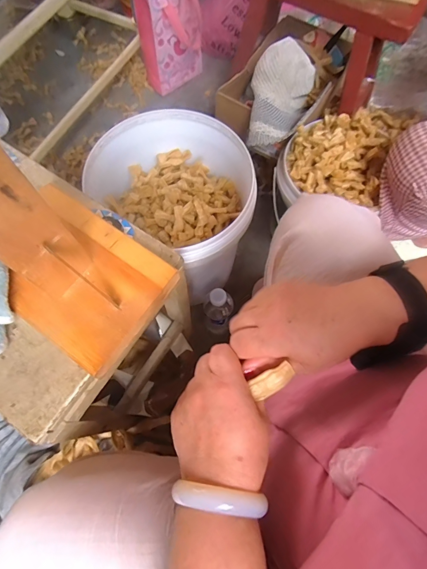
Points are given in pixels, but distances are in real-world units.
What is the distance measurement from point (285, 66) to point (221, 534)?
0.77m

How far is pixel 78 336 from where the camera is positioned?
339 mm

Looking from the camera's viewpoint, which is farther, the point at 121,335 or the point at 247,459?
the point at 121,335

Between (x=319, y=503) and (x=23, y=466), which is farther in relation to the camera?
(x=23, y=466)

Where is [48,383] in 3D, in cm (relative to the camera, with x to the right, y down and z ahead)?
(-17.5, 10.5, 35.0)

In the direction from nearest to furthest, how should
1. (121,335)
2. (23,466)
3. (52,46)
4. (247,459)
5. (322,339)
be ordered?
(247,459) < (322,339) < (121,335) < (23,466) < (52,46)

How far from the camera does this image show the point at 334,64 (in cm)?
86.8

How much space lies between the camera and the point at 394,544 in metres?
0.17

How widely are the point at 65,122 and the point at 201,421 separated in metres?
1.00

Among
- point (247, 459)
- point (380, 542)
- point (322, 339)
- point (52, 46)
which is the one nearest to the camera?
point (380, 542)

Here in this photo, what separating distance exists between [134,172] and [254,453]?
2.034 ft

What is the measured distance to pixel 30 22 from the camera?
2.417ft

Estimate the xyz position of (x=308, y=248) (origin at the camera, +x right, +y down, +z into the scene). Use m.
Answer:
(0.116, -0.043, 0.400)

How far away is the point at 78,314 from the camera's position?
34.6cm

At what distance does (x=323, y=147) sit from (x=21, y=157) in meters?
0.55

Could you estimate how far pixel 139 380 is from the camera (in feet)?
2.01

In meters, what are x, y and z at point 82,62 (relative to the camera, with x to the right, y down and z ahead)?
(-0.474, -0.803, 1.190)

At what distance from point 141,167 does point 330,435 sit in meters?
0.65

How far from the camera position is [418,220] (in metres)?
0.66

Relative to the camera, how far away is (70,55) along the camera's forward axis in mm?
1197

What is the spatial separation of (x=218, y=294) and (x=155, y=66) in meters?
0.84

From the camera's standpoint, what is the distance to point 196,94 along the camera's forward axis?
1.16 metres

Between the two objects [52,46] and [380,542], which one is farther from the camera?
[52,46]
